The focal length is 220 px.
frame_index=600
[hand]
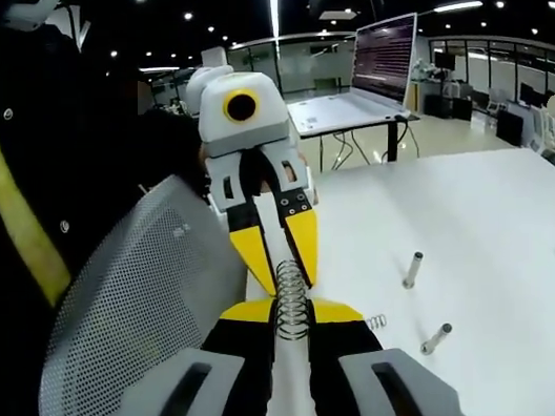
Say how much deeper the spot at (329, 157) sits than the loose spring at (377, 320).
234.5 cm
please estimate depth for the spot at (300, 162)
18.2 cm
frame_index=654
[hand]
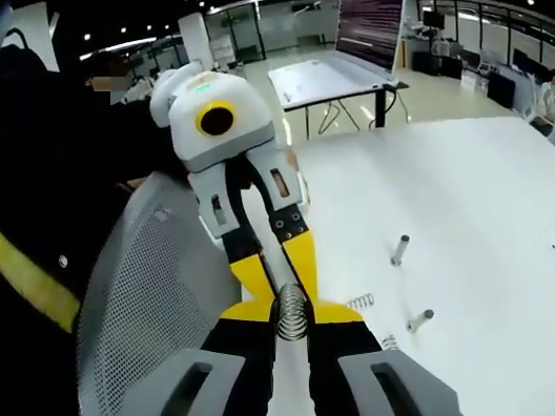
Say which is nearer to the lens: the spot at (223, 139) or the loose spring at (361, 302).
the spot at (223, 139)
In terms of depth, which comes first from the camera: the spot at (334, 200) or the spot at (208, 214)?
the spot at (208, 214)
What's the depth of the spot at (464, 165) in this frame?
36.5 cm
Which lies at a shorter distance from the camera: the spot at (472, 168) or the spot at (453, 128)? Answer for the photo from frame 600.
the spot at (472, 168)
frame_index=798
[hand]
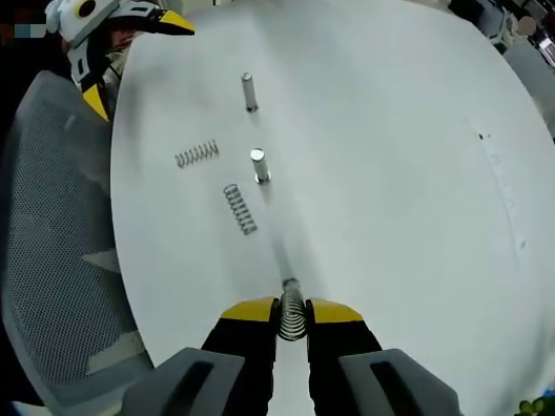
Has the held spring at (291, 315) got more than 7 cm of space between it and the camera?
yes
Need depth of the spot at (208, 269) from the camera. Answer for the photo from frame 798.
22.1 cm
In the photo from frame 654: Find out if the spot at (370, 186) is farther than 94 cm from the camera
no
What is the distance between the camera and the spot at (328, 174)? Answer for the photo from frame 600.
54.4 cm
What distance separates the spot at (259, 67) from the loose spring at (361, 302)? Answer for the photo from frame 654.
555.2 cm
